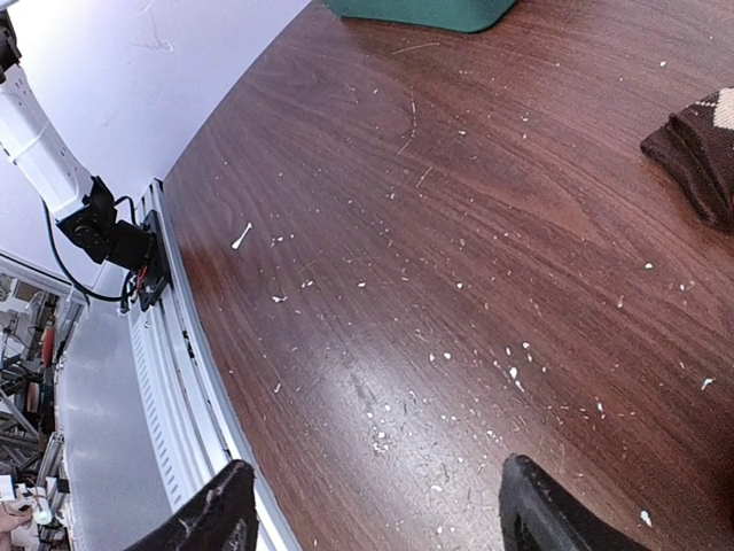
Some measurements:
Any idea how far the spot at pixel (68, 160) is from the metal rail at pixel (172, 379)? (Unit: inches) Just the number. 12
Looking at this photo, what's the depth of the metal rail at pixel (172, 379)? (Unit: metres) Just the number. 0.37
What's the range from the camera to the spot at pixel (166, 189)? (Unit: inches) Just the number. 23
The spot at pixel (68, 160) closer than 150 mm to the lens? no
